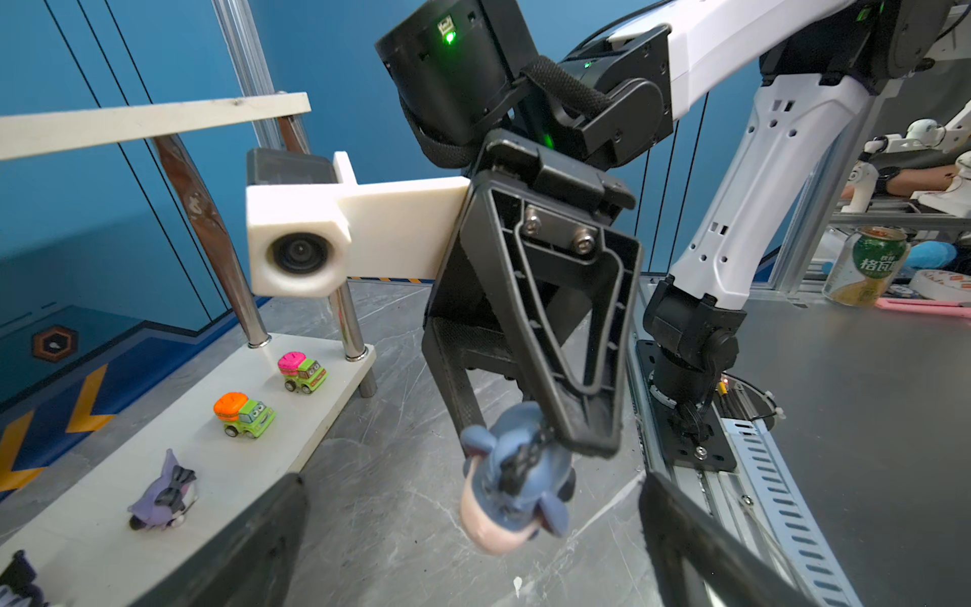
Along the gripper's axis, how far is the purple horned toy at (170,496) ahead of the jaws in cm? 11.2 cm
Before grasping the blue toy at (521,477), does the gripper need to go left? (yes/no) no
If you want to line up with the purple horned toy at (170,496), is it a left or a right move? left
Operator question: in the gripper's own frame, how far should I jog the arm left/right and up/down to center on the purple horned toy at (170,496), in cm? left by 24.2 cm; down by 16.6 cm
